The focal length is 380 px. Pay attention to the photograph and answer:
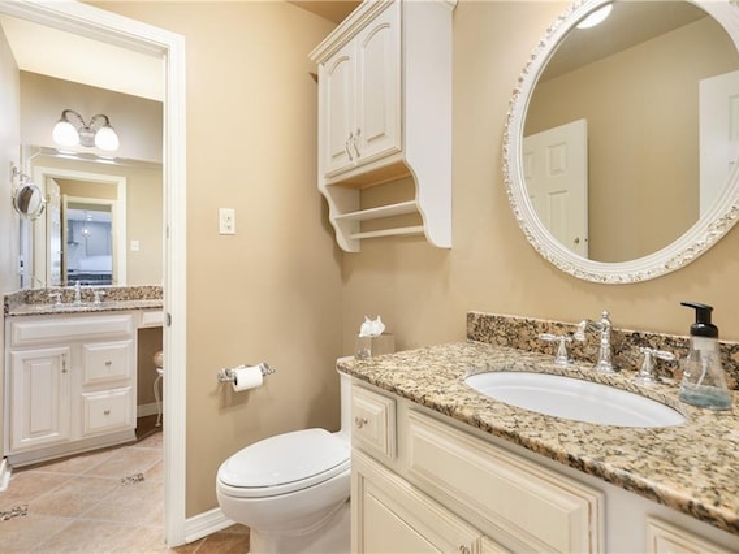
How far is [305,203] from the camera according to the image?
197 cm

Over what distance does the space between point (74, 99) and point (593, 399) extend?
11.9 feet

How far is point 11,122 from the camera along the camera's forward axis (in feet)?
7.58

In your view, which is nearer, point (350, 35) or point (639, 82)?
point (639, 82)

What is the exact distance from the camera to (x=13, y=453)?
7.27ft

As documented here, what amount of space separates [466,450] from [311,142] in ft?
5.53

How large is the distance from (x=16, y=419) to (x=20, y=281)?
2.91 ft

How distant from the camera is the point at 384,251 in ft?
5.96

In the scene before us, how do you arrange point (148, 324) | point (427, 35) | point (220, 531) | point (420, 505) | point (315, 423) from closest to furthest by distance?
point (420, 505)
point (427, 35)
point (220, 531)
point (315, 423)
point (148, 324)

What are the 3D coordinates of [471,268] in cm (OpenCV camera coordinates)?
(38, -3, 141)

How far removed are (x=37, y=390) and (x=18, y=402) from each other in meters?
0.09

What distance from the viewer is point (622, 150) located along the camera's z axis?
1010mm

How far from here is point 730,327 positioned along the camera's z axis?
837 millimetres

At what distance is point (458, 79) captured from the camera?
4.74 feet

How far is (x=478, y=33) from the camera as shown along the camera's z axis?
1.38 m

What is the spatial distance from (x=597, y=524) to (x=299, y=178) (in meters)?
1.78

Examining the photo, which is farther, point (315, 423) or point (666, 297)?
point (315, 423)

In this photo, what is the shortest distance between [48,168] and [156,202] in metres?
0.70

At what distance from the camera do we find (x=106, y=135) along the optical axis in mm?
2819

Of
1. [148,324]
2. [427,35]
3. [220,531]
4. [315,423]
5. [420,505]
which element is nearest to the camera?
[420,505]

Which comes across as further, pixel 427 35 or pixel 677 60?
pixel 427 35

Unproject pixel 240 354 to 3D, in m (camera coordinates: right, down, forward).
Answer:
(-0.60, 0.36, 1.79)

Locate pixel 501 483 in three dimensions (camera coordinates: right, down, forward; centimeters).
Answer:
(23, 36, 66)
